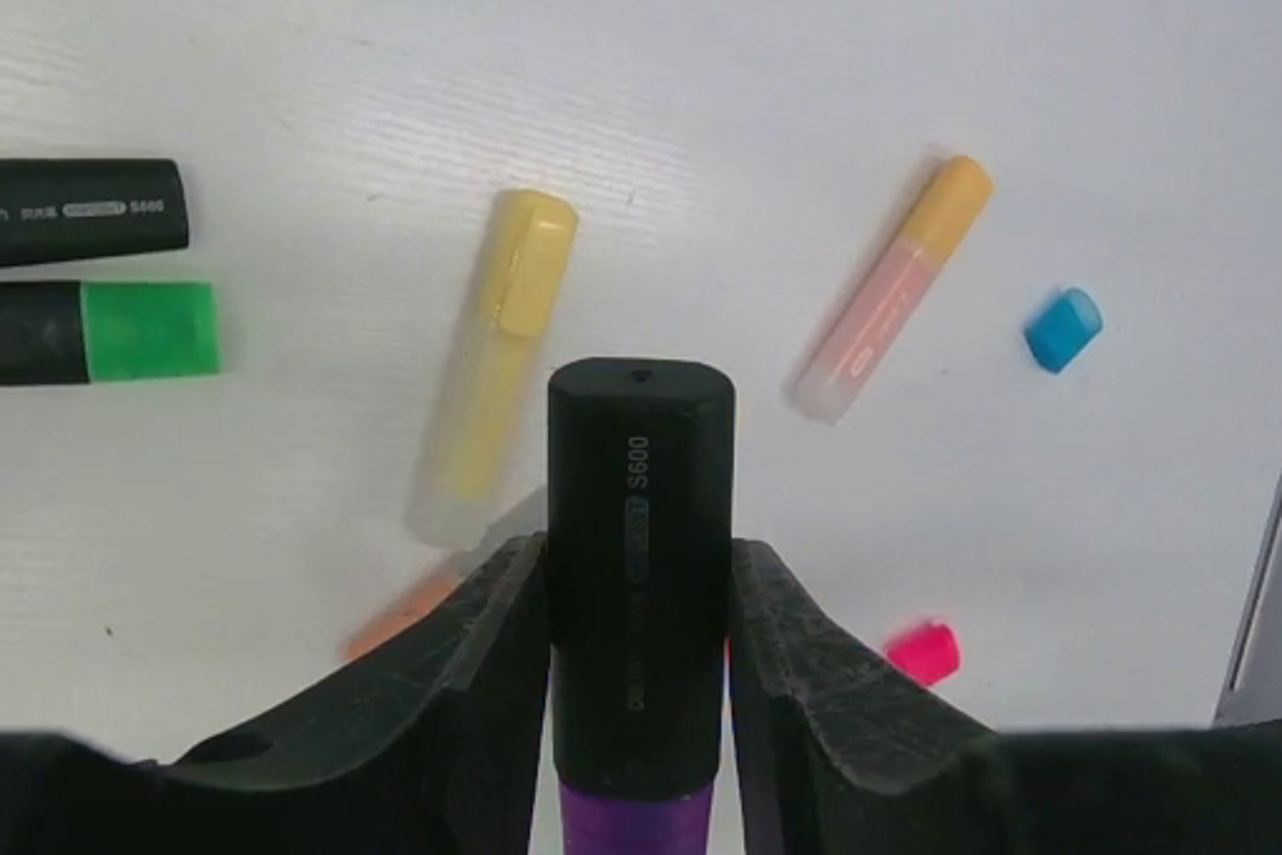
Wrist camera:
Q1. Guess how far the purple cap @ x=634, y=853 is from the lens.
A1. About 15.7 centimetres.

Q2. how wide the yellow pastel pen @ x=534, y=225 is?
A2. Around 2.5 centimetres, I'd say.

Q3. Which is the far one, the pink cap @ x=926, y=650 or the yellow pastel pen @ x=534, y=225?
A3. That's the pink cap.

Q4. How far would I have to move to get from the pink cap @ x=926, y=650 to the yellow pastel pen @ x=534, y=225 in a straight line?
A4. Roughly 26.2 centimetres.

